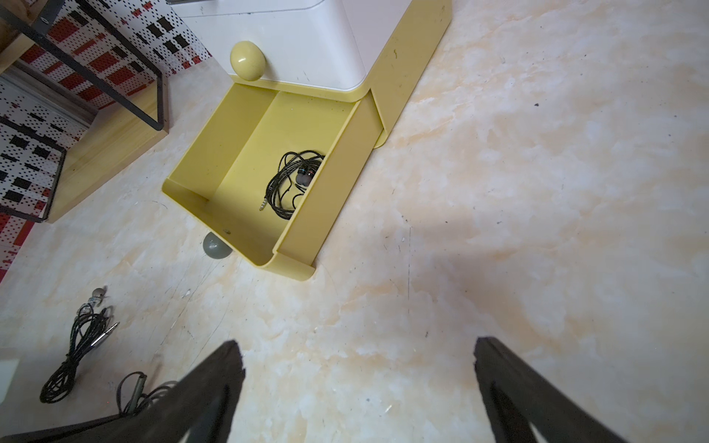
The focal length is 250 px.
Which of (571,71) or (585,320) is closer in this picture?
(585,320)

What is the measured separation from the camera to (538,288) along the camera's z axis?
174 mm

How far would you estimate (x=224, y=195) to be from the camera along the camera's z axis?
0.325 m

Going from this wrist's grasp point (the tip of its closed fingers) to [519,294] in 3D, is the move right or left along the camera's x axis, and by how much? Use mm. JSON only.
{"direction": "right", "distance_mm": 115}

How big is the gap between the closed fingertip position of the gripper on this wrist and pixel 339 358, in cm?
12.1

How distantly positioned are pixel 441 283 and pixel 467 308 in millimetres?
24

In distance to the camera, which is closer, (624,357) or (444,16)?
(624,357)

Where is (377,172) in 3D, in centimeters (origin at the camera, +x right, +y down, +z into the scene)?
(2.2, -4.4, 25.8)

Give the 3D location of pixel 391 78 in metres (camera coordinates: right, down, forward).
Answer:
(0.033, -0.123, 0.234)

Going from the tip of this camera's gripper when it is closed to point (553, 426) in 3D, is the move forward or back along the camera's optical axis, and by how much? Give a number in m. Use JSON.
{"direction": "back", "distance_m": 0.031}

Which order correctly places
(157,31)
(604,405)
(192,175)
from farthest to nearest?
(157,31)
(192,175)
(604,405)

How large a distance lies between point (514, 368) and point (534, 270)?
12.7 centimetres

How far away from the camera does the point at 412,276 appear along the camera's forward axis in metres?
0.207

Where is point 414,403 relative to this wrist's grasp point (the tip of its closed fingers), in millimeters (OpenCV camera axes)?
(39, 70, 78)

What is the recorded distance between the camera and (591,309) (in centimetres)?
16.0

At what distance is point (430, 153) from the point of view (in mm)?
246

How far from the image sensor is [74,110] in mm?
608

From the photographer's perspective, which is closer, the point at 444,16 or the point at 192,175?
the point at 444,16

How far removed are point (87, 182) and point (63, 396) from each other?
0.355 m

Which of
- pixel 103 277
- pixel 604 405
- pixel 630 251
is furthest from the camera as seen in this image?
pixel 103 277

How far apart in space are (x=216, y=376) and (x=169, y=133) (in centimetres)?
51.3

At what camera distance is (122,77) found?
584 millimetres

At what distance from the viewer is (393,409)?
0.176 metres

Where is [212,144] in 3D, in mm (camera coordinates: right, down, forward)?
(-182, -87, 312)

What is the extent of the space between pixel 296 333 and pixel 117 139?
0.565 m

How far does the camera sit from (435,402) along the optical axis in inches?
6.66

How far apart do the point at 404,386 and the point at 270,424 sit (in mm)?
114
